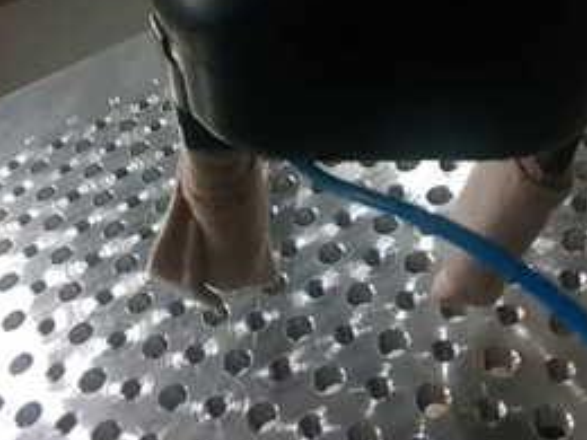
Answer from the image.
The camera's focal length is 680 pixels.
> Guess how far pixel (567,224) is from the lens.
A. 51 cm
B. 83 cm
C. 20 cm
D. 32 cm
C
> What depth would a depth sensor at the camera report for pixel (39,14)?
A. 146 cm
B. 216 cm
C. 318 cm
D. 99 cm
B
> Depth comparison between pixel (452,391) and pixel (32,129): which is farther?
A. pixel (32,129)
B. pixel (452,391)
A
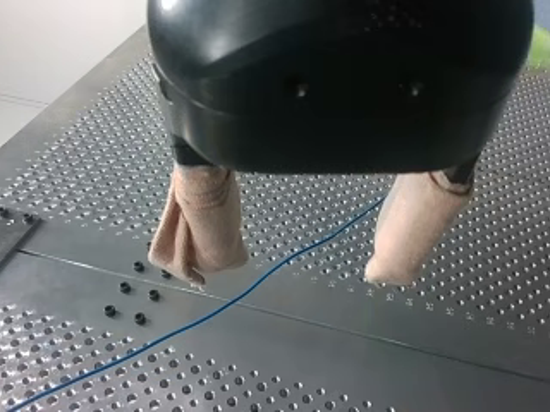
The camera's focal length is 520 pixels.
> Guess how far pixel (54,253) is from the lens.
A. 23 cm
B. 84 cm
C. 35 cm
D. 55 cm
D
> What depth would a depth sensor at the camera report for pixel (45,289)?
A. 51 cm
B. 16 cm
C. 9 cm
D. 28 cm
A
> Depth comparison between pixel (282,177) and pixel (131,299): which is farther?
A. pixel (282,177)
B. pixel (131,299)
A
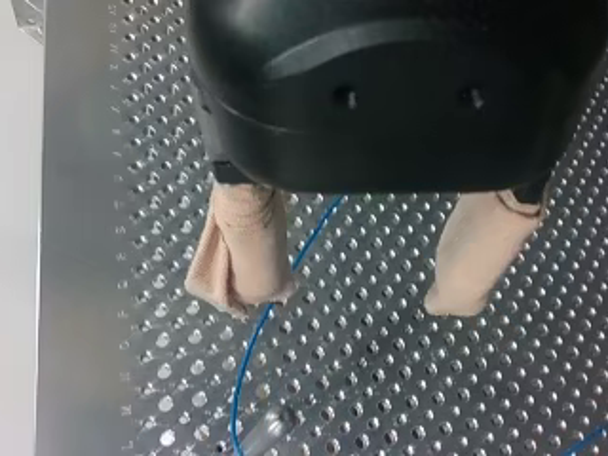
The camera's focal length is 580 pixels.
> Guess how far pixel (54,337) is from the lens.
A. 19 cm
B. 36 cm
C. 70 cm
B
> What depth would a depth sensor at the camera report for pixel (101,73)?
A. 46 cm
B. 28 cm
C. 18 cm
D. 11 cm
A
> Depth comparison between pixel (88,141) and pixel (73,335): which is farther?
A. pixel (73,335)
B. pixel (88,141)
B
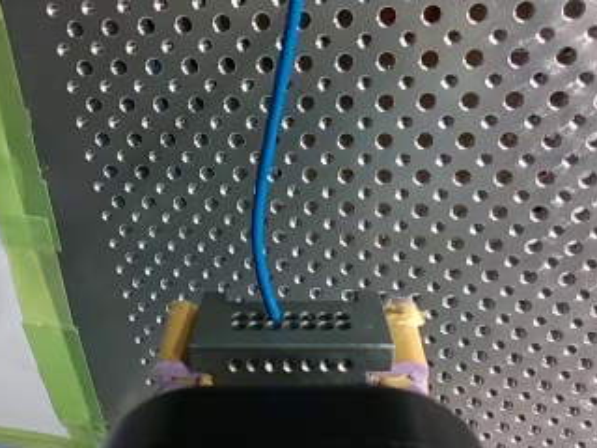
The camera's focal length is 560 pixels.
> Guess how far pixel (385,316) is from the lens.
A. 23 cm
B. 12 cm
B
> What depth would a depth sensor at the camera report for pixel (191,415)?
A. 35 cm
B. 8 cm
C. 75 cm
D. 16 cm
B
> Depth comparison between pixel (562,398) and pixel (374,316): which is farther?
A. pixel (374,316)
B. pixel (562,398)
B
